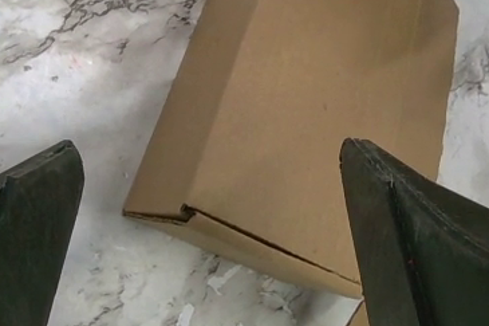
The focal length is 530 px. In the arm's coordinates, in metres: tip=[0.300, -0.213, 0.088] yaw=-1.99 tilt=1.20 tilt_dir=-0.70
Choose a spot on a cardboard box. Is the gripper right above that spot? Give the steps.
Cardboard box: at (322, 44)
Going straight down, the gripper lands at: (106, 170)
Error right in the image ≈ 0.071 m
Error up in the image ≈ 0.050 m
Image right, in the arm's axes = (cos(yaw), sin(yaw)) = (cos(-1.99), sin(-1.99)) = (-0.407, -0.913)
Image up, in the arm's axes = (-sin(yaw), cos(yaw)) = (0.913, -0.407)
Move = error right × image right + error up × image up = 0.071 × (-0.407, -0.913) + 0.050 × (0.913, -0.407) = (0.017, -0.085) m
Target = tip + move = (0.300, -0.213) + (0.017, -0.085) = (0.317, -0.298) m
Distance to move = √(0.017² + (-0.085)²) = 0.087 m
Lined up (within 0.02 m)? 0.087 ≥ 0.02, so no
